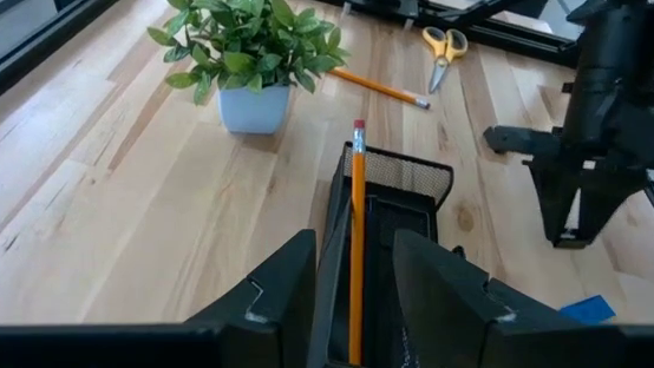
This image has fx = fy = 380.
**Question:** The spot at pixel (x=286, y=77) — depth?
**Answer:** 32.8 centimetres

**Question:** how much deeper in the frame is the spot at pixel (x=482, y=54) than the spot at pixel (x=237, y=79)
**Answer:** 32.6 centimetres

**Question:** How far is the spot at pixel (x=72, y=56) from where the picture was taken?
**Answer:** 42.2 centimetres

